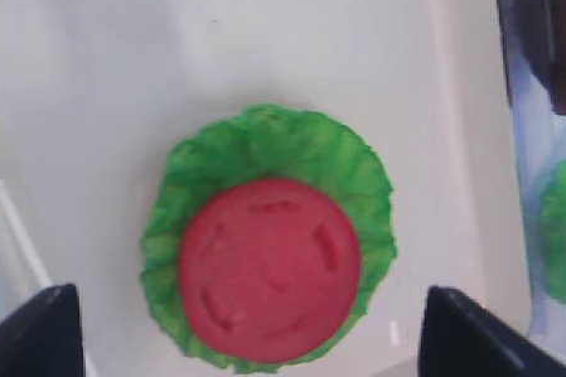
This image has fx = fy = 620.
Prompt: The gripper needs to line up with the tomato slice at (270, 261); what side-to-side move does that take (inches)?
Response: 0.4 inches to the right.

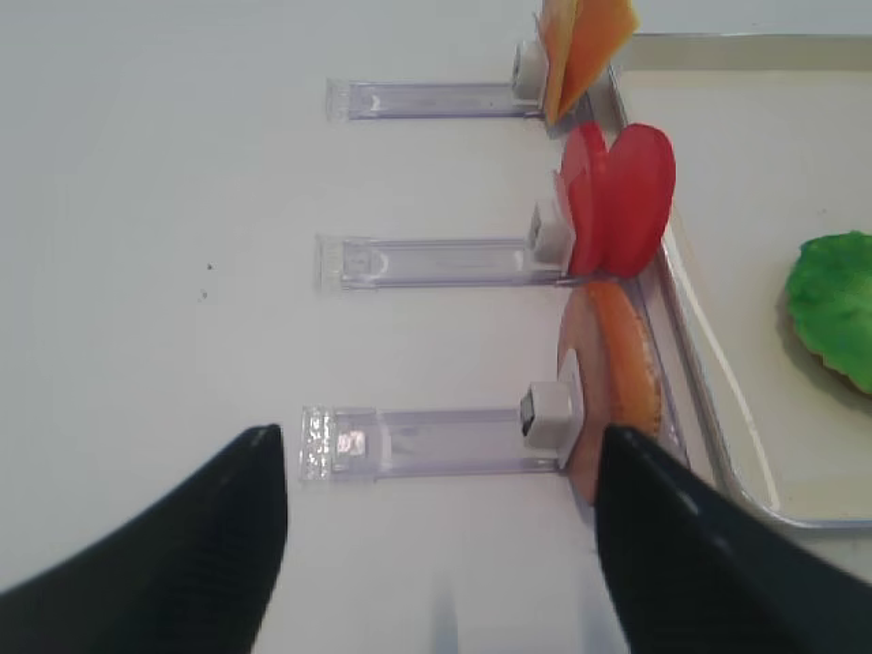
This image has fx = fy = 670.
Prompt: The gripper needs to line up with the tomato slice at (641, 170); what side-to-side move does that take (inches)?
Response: 4.1 inches to the right.

